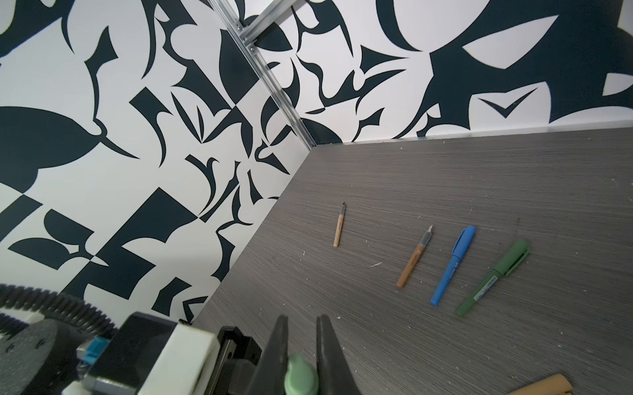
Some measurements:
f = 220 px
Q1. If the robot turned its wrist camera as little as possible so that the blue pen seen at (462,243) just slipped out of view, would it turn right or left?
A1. left

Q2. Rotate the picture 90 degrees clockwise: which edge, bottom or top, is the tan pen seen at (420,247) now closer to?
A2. bottom

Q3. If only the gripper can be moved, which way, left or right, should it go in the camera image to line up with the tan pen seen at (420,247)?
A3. right

